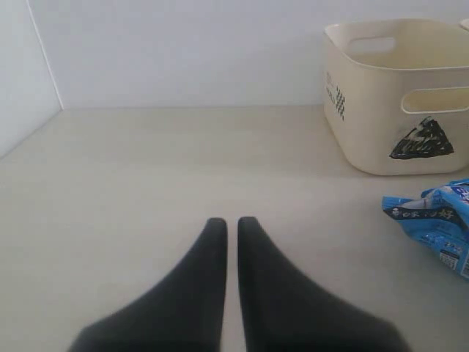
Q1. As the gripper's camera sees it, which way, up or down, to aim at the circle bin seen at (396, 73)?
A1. Up

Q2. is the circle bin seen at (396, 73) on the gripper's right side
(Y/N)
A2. Y

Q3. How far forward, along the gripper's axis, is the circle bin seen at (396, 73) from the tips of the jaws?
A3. 27.4 centimetres

